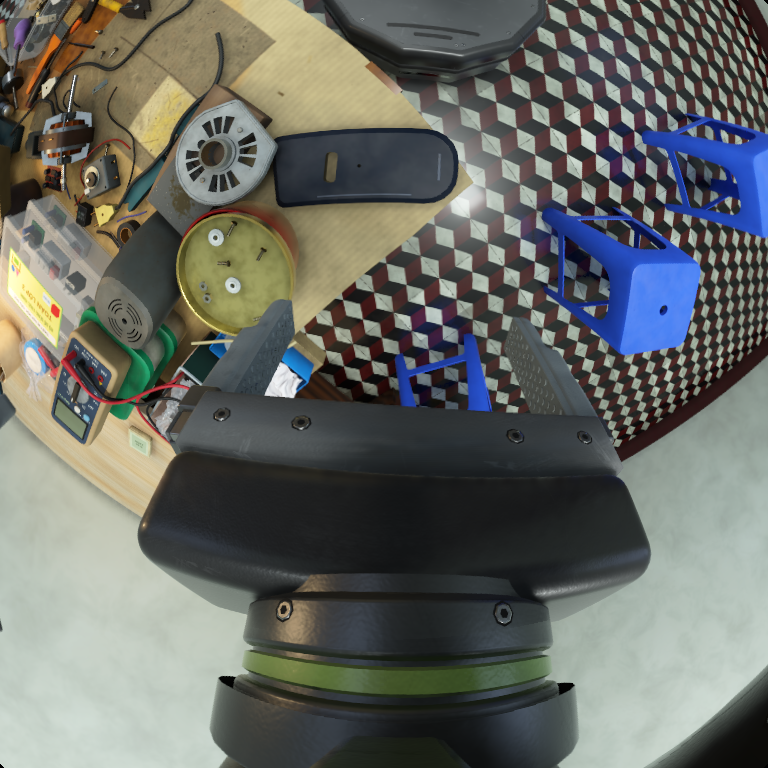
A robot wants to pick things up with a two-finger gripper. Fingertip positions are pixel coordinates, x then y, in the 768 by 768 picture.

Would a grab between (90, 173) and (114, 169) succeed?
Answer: No

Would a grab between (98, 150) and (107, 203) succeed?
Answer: Yes

